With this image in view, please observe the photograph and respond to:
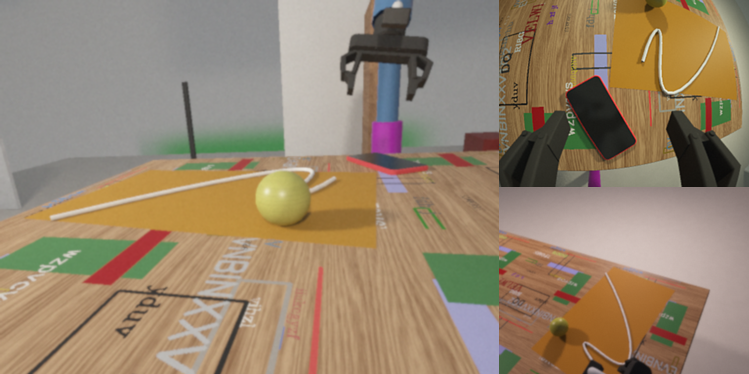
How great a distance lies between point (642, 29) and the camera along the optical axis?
0.785 feet

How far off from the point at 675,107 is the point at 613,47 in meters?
0.173

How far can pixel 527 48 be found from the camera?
0.185m

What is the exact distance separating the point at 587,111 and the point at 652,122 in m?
0.121

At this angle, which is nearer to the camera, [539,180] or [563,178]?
[539,180]

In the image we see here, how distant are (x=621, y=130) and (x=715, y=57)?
13.31 inches

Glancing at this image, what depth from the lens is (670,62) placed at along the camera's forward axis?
245 mm

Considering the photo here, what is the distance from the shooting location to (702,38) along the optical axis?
0.927ft

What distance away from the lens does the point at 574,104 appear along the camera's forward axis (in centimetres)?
18.9

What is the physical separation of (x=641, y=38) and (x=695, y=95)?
0.577 feet

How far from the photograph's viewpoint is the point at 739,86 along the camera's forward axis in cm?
31.2

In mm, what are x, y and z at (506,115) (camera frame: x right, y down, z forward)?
(-237, 42, 162)

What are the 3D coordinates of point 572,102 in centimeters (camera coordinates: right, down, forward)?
(-8.5, 1.4, 18.9)

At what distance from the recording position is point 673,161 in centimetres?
100.9

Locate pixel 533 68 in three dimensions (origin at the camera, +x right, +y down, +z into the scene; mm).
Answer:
(-172, -49, 185)

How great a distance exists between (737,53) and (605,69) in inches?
103.07

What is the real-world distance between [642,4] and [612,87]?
0.747 ft

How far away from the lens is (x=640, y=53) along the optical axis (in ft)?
0.761

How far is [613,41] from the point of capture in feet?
0.731
